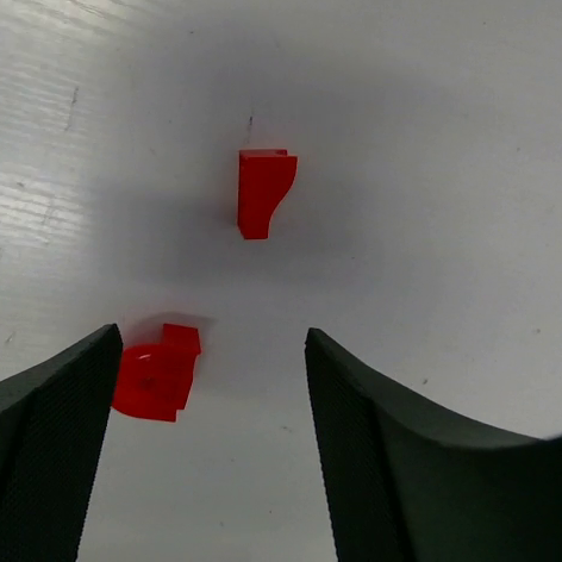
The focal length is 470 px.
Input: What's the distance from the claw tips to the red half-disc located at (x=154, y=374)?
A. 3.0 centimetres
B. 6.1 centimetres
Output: B
